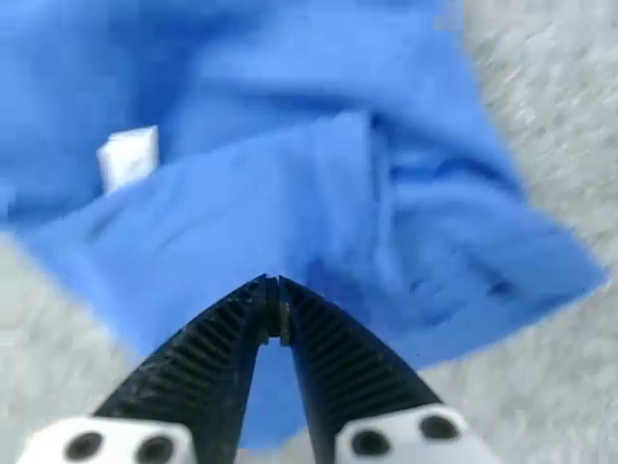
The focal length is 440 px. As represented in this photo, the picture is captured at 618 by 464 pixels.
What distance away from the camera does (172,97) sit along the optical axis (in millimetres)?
151

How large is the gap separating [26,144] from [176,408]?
0.12 m

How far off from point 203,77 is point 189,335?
0.09 meters

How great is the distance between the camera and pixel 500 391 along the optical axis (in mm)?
198

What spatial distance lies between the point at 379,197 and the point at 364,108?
3.0 centimetres

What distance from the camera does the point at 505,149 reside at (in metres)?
0.15

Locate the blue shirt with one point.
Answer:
[289,193]

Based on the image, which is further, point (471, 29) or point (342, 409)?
point (471, 29)

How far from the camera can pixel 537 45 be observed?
140mm

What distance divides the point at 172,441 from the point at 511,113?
0.459 ft

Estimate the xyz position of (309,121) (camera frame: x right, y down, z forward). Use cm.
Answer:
(0.2, -3.6, 15.1)

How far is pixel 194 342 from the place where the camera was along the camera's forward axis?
10.1 cm

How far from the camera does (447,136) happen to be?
0.15m

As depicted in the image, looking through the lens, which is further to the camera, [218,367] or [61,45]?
[61,45]

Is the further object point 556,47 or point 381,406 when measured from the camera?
point 556,47

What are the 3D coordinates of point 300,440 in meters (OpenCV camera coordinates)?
(-0.001, 0.103, 0.213)

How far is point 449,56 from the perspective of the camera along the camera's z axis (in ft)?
0.46

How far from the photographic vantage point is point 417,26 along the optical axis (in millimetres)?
138
